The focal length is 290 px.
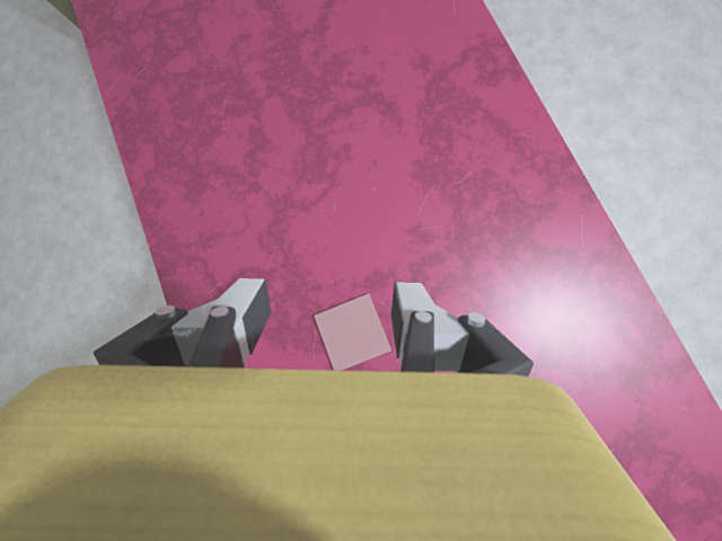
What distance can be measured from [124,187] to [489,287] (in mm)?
1617

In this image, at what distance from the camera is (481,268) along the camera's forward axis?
328 millimetres

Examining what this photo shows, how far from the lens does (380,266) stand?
1.111 feet

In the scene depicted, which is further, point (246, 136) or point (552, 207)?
point (246, 136)

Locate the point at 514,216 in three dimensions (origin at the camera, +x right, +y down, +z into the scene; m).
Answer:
(0.175, -0.061, 0.331)

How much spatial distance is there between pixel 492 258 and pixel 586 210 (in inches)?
4.58

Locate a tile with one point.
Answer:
[352, 333]

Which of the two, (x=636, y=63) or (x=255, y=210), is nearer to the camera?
(x=255, y=210)

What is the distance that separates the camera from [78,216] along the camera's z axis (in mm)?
1321

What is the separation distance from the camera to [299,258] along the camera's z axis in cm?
34.9

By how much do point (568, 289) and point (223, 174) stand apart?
429 mm

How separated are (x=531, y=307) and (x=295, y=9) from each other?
48.4 cm

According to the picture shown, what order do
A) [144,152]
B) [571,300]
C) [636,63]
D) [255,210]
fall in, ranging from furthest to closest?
[636,63]
[144,152]
[255,210]
[571,300]

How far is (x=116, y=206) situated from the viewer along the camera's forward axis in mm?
1309

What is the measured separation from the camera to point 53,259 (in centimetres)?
130.8

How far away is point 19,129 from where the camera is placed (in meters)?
1.410

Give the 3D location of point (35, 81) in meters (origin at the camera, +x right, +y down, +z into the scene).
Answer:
(-1.607, -0.933, 1.434)

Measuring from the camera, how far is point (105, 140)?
135.6 centimetres
